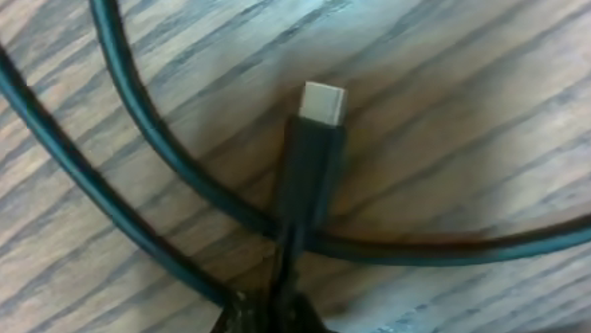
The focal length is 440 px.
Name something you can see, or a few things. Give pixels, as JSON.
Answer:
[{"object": "black cable", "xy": [138, 102]}]

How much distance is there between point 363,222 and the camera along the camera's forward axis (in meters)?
0.100

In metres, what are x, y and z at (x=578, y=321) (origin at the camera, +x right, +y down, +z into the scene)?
(0.065, 0.036, 0.103)

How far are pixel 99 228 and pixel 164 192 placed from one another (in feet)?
0.063

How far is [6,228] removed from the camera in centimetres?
10.6

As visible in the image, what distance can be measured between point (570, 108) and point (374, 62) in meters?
0.043

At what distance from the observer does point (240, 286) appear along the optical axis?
10.4 cm

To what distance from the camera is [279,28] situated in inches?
3.69

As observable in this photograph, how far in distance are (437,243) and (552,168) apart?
30 millimetres

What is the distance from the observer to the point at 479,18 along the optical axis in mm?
92

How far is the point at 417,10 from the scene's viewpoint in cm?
9.2

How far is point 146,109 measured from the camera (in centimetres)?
9.7

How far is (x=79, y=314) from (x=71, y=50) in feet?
0.215

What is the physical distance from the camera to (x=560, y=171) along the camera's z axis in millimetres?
96

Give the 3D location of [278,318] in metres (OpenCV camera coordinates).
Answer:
(-0.003, 0.028, 0.080)
